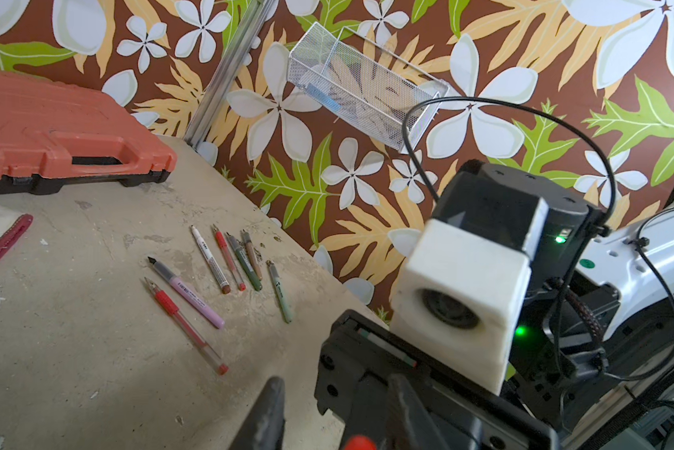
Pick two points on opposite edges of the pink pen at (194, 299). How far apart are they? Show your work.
Real size ~ 12.2 cm
Opposite edges: (149, 256), (222, 327)
Size in pixels = sqrt((222 - 149)**2 + (327 - 256)**2) = 102 px
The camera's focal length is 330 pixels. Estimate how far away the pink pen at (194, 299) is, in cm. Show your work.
Depth = focal length * real size / size in pixels = 330 * 12.2 / 102 = 39.5 cm
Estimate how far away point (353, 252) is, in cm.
75.3
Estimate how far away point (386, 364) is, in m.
0.143
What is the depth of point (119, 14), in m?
0.533
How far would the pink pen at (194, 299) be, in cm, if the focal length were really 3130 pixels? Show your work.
Depth = focal length * real size / size in pixels = 3130 * 12.2 / 102 = 374.4 cm
